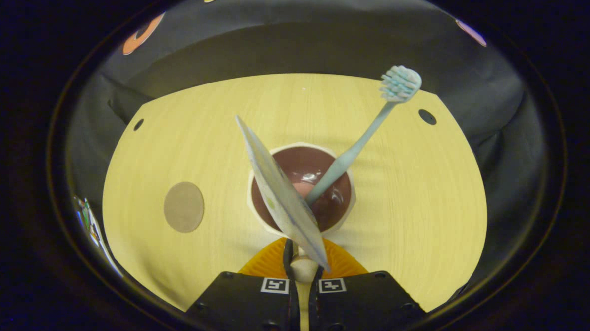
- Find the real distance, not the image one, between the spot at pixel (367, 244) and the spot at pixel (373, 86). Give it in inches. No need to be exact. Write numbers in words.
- Fifteen inches.
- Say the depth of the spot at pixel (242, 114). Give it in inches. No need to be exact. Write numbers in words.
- Eleven inches.
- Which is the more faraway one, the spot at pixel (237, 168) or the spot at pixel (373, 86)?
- The spot at pixel (373, 86).
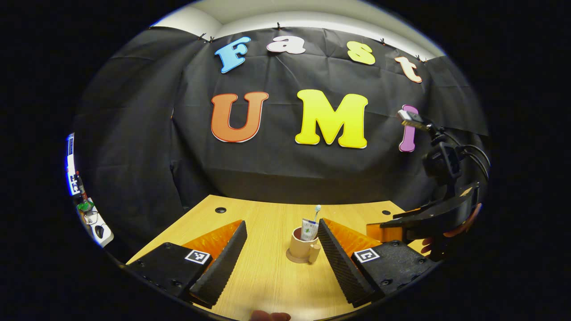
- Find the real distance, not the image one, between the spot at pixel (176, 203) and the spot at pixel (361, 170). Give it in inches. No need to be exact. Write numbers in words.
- Thirty-eight inches.
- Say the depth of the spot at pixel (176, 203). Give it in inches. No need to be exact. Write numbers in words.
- Twenty-two inches.
